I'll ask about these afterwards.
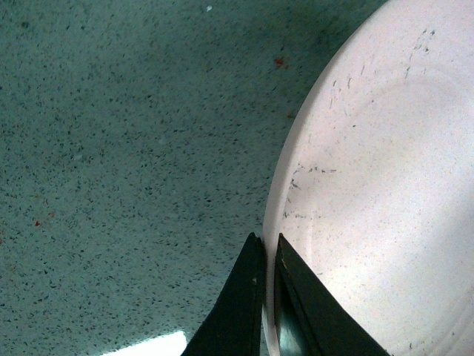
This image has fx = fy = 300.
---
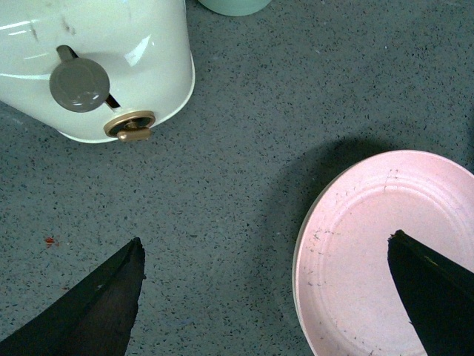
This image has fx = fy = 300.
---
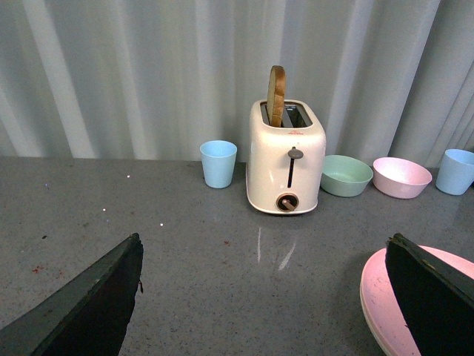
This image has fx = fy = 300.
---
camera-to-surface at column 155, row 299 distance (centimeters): 39.7
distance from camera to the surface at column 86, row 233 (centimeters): 50.7
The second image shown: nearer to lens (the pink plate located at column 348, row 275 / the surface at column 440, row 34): pink plate located at column 348, row 275
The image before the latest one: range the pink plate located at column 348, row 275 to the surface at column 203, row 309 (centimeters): 13.6
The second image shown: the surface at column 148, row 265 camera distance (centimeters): 25.7
